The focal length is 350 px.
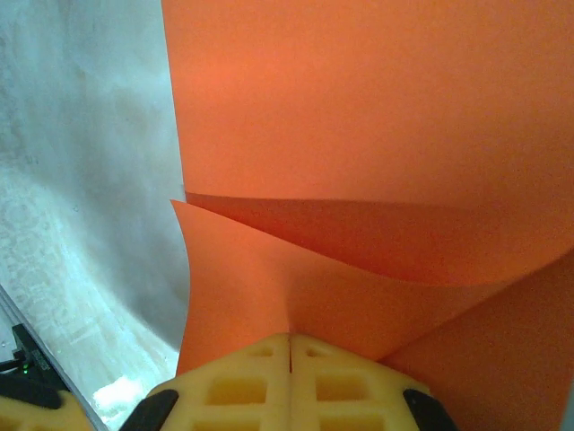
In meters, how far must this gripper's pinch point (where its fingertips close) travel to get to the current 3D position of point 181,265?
0.053

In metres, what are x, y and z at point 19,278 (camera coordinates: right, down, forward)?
(-0.275, 0.061, 0.358)

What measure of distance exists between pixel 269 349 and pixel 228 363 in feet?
0.037

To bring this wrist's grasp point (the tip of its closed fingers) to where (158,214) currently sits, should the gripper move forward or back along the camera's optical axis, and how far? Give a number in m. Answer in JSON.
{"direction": "forward", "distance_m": 0.034}

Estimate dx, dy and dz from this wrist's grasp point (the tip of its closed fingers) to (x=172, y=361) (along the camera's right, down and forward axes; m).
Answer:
(-0.050, 0.025, 0.057)

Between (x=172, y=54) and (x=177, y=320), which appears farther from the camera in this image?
(x=177, y=320)

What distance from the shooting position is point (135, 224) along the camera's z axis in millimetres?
141

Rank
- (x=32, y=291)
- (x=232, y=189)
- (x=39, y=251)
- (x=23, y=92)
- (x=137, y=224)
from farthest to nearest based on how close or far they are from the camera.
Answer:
(x=32, y=291) → (x=39, y=251) → (x=23, y=92) → (x=137, y=224) → (x=232, y=189)

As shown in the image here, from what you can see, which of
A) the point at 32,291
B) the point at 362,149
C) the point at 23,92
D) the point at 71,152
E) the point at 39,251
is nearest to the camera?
the point at 362,149

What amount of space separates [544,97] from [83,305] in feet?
0.822

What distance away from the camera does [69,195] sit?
0.620 feet

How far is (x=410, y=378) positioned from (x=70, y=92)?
6.73 inches

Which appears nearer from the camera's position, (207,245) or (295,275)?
(295,275)

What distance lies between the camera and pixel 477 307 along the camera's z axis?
59 millimetres

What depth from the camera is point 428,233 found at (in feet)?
0.202

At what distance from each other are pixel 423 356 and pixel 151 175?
0.102 meters

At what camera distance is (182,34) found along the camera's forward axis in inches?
3.69

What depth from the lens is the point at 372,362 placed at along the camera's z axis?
74 millimetres

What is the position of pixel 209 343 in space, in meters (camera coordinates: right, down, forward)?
(-0.027, 0.043, 0.121)

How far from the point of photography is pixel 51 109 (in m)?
0.176

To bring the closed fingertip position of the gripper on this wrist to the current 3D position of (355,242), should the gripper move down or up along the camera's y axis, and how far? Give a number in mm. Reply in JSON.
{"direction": "up", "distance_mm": 30}

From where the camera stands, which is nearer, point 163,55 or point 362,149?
point 362,149

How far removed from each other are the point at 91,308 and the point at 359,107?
210 millimetres

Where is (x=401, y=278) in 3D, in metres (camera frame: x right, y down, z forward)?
(0.022, 0.011, 0.067)

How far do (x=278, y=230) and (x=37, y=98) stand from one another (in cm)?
17.8

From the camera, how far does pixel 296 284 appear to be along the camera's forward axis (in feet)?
0.282

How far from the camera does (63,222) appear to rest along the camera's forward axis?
0.683 feet
